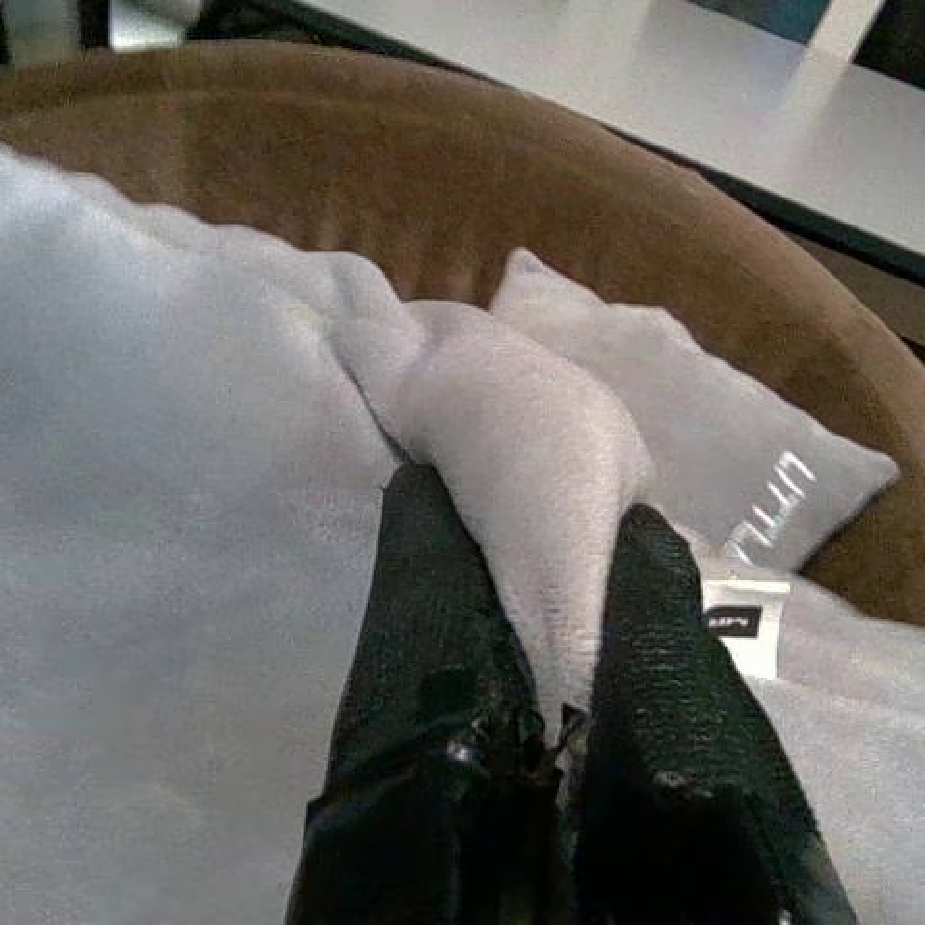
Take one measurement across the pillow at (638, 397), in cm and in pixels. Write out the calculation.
True size ≈ 26.5 cm
Endpoints: (492, 302), (838, 527)
Size in the image = √((838 - 492)² + (527 - 302)²) = 413 px
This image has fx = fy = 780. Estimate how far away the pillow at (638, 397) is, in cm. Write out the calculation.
Distance = focal length · true size / size in the image = 780 · 26.5 / 413 = 50.0 cm
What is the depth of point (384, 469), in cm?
9.9
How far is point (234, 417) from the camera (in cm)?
10.6
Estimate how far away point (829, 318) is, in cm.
55.9
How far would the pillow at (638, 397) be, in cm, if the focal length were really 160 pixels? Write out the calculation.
Distance = focal length · true size / size in the image = 160 · 26.5 / 413 = 10.3 cm
